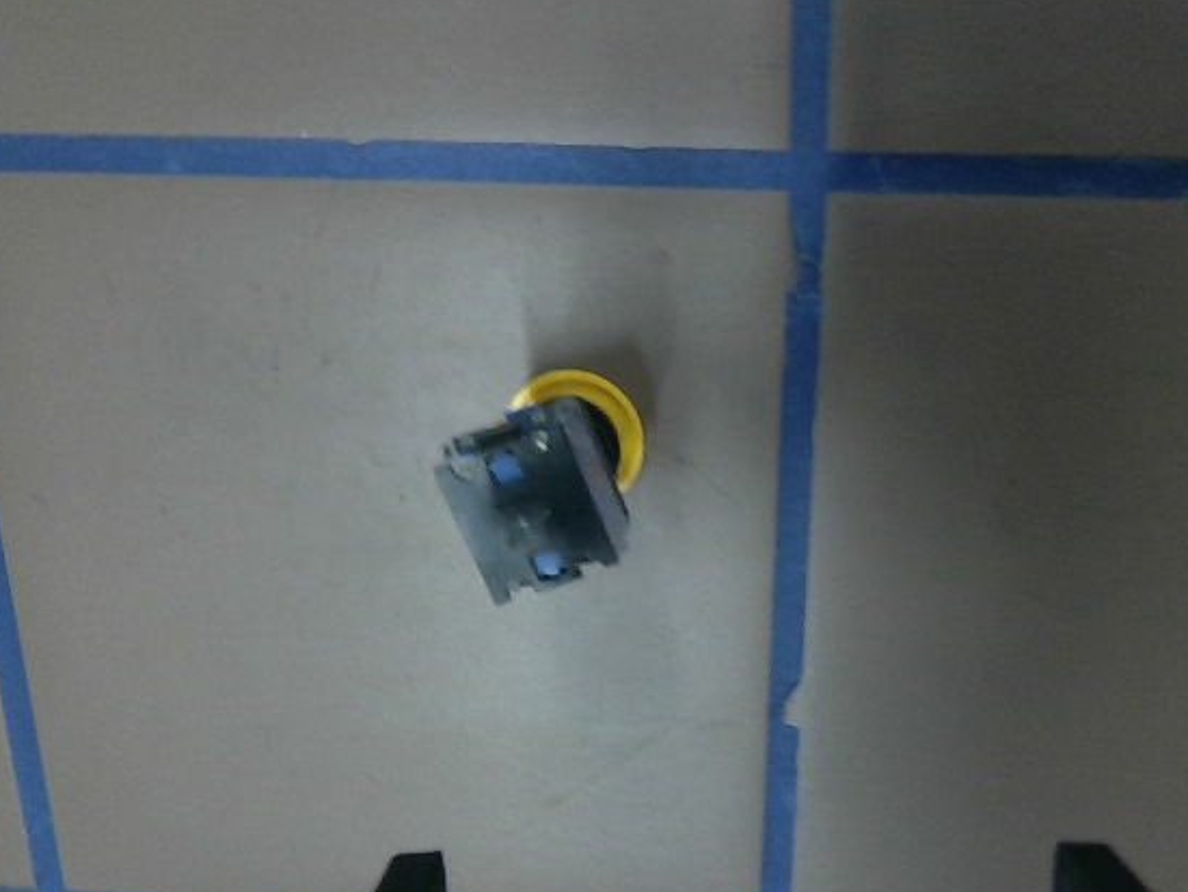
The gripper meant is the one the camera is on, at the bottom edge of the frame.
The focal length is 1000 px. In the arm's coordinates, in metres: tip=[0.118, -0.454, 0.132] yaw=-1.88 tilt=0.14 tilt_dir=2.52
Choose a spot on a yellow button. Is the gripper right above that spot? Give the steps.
Yellow button: at (551, 493)
Spot straight below the gripper: (730, 587)
Gap right in the picture: about -0.038 m
Gap up in the picture: about 0.048 m
Picture right, in the arm's axes = (cos(yaw), sin(yaw)) = (cos(-1.88), sin(-1.88)) = (-0.304, -0.953)
Picture up, in the arm's axes = (-sin(yaw), cos(yaw)) = (0.953, -0.304)
Move = gap right * picture right + gap up * picture up = -0.038 * (-0.304, -0.953) + 0.048 * (0.953, -0.304) = (0.057, 0.022) m
New position = tip + move = (0.118, -0.454) + (0.057, 0.022) = (0.175, -0.432) m
Length of the move = sqrt(0.057^2 + 0.022^2) = 0.061 m
Lined up (within 0.02 m)? 0.061 >= 0.02, so no
